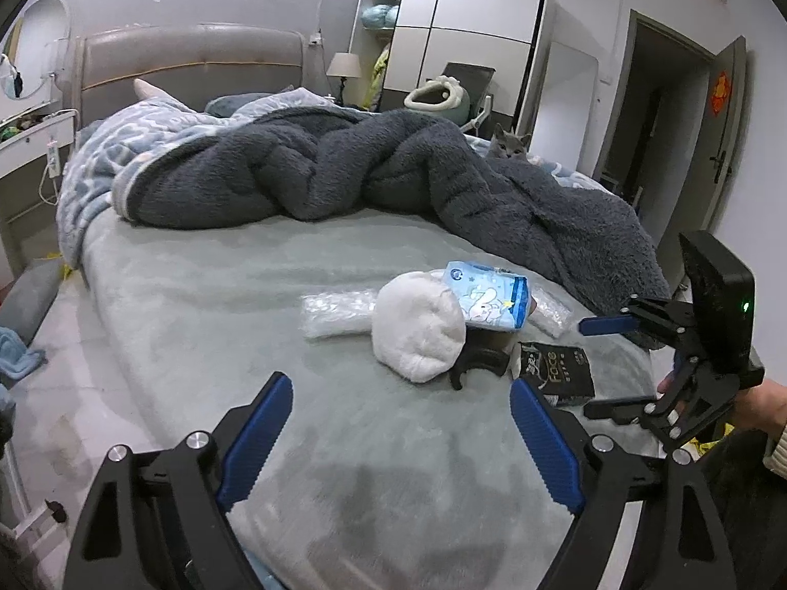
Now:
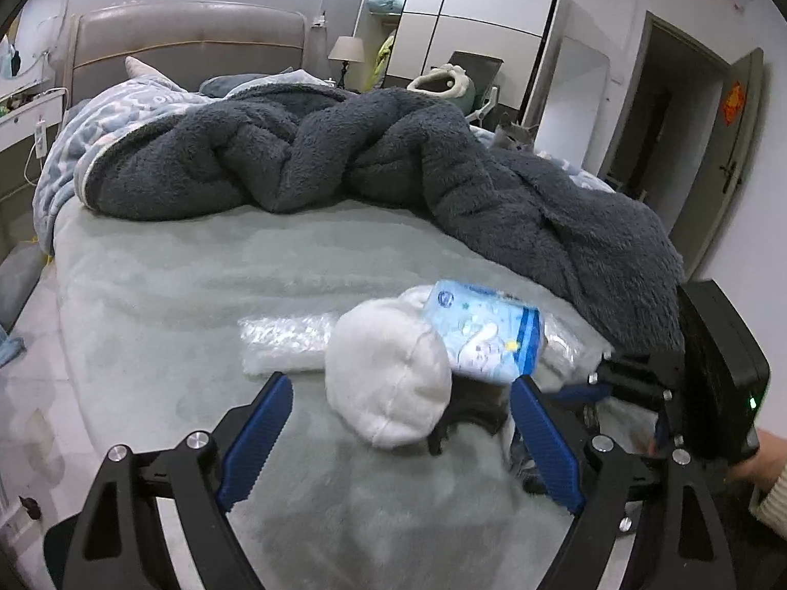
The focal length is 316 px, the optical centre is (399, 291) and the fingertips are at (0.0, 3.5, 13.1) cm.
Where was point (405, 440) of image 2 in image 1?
[435, 372]
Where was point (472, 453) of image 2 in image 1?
[484, 388]
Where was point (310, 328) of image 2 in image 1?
[358, 299]
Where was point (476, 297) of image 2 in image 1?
[479, 272]
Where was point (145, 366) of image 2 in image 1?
[214, 340]
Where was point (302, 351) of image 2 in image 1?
[352, 316]
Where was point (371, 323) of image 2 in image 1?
[406, 288]
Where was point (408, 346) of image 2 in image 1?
[434, 299]
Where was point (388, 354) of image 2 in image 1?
[420, 305]
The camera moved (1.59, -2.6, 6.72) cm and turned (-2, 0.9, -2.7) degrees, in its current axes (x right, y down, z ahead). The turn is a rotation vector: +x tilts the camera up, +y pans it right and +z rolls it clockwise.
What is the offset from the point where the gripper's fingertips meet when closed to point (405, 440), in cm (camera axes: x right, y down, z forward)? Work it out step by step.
In image 1: (435, 372)
Lens distortion: too large to triangulate
Depth by eye ≈ 14.7 cm
Right of the camera ≈ 0.3 cm
Down from the camera ≈ 7.6 cm
Offset = (right, down, depth) − fingertips = (0.3, 7.6, 14.7) − (0.0, 3.5, 13.1) = (0.3, 4.1, 1.6) cm
Between the fingers? no
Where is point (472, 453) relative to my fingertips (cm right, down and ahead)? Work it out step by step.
In image 1: (484, 388)
Lens distortion: too large to triangulate
Depth by eye ≈ 16.7 cm
Right of the camera ≈ 4.3 cm
Down from the camera ≈ 9.7 cm
Offset = (right, down, depth) − fingertips = (4.3, 9.7, 16.7) − (0.0, 3.5, 13.1) = (4.3, 6.2, 3.6) cm
Between the fingers? no
